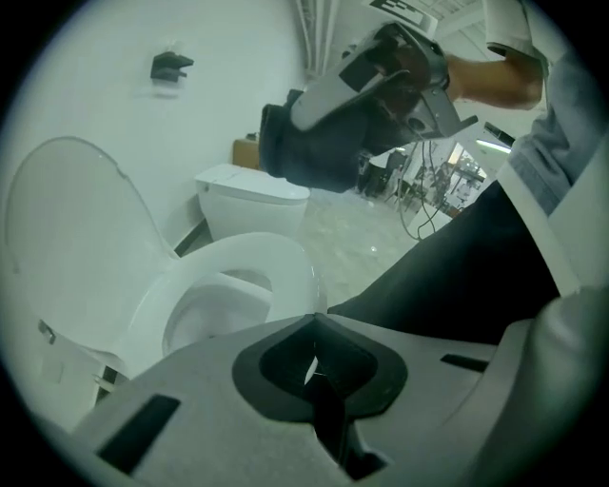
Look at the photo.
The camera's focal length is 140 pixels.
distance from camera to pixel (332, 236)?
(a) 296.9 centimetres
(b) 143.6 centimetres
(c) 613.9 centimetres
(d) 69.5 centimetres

b

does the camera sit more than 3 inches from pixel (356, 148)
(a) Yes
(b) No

a

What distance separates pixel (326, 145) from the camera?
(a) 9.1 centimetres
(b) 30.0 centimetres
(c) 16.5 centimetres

a

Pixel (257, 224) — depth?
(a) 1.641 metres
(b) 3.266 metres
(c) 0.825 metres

c

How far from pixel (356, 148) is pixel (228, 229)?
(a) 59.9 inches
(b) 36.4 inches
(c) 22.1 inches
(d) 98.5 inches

b

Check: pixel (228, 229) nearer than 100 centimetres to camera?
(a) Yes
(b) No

a

